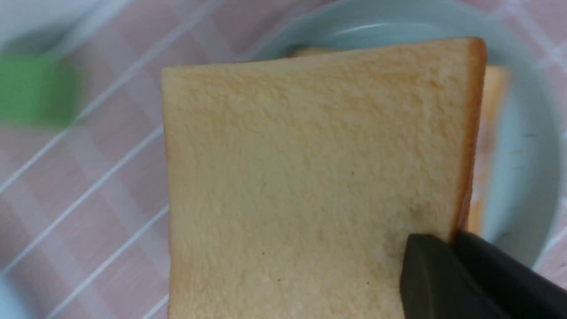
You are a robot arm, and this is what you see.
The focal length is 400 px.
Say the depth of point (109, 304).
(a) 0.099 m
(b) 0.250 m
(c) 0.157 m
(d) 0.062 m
b
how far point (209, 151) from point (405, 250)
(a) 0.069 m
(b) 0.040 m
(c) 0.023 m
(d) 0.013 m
a
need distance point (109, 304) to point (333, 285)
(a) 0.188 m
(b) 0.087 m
a
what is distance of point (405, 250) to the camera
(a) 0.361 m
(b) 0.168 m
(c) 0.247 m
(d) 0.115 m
d
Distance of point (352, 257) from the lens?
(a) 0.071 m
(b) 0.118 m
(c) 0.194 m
b
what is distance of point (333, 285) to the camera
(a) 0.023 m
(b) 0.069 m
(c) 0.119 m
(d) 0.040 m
c
